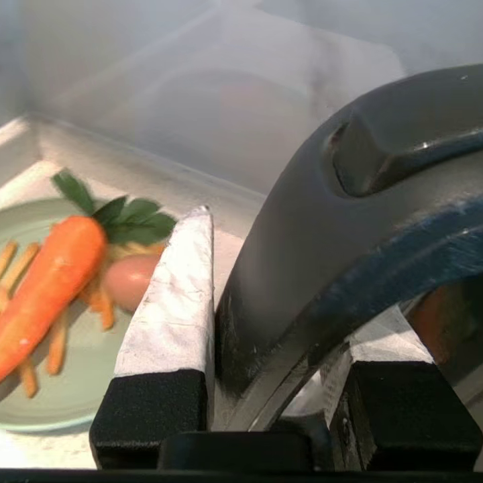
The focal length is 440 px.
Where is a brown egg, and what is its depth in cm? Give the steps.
Location: (129, 272)
Opposite edges: (115, 303), (138, 255)
Span in pixels = √((138 - 115)² + (303 - 255)²) = 53 px
Real span ≈ 3.9 cm
Depth = focal length · real span / span in pixels = 440 · 3.9 / 53 = 32.4 cm
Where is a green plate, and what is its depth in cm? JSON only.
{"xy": [61, 408], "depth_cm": 27.4}
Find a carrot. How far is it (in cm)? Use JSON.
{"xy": [64, 267], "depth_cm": 30.3}
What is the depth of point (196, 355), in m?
0.086
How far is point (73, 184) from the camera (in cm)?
35.7
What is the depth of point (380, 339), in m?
0.090
